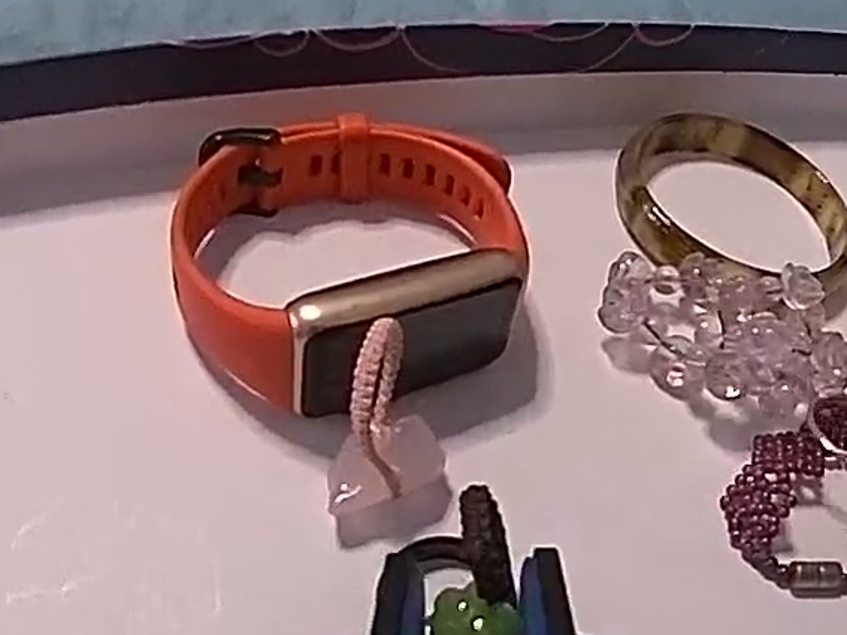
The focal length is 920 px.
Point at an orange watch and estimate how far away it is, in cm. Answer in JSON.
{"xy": [454, 308], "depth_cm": 15.4}
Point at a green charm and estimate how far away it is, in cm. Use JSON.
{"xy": [471, 632], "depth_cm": 12.6}
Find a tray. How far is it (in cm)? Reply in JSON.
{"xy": [14, 558], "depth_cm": 13.2}
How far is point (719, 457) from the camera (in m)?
0.172
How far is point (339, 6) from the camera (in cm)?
37.4
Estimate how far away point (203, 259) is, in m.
0.179
